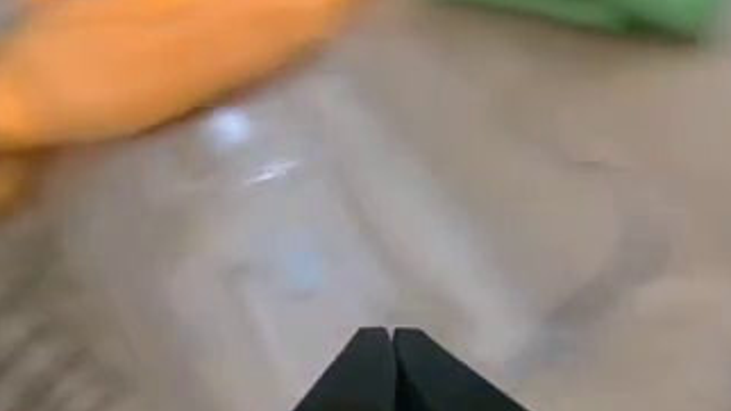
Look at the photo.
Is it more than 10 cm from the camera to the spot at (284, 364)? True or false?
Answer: True
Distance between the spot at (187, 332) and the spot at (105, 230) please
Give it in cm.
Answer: Just about 8.2 cm.
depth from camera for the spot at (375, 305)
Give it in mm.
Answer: That's 345 mm.
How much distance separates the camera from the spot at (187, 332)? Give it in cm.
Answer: About 34.6 cm.
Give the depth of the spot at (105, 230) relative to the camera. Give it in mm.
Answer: Maybe 387 mm.
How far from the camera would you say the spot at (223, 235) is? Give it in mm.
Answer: I'd estimate 376 mm.
